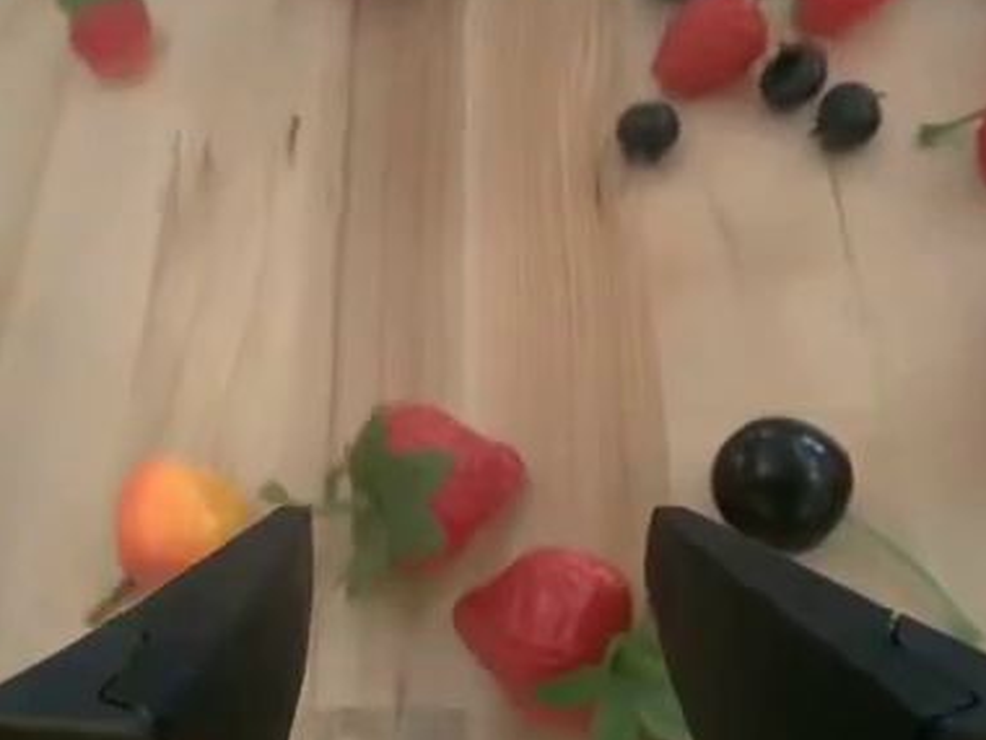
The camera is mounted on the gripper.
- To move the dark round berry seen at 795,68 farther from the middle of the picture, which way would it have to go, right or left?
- Right.
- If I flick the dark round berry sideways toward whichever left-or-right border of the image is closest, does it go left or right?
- Right.
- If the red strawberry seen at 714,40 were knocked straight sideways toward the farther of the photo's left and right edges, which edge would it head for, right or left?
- Left.
